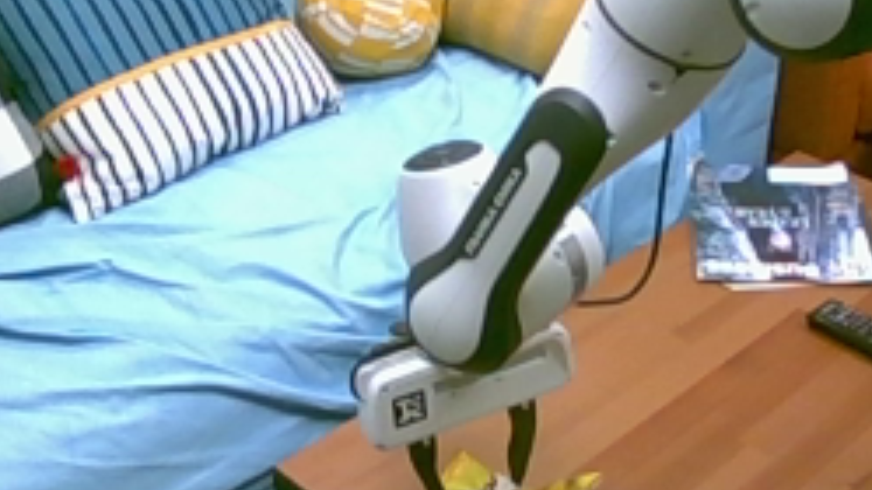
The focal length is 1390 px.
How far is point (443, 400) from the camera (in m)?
1.209
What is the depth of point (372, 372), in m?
1.178
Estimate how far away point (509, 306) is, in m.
1.006
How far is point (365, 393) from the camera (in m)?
1.182
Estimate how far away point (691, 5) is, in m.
0.882
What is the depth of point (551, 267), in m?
1.061
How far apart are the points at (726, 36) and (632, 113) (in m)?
0.081
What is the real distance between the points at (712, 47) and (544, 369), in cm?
42.8
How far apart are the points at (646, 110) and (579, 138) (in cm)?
4.9
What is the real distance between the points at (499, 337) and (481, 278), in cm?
4.8
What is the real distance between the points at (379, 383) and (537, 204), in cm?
28.3
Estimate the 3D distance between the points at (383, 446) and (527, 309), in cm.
24.3
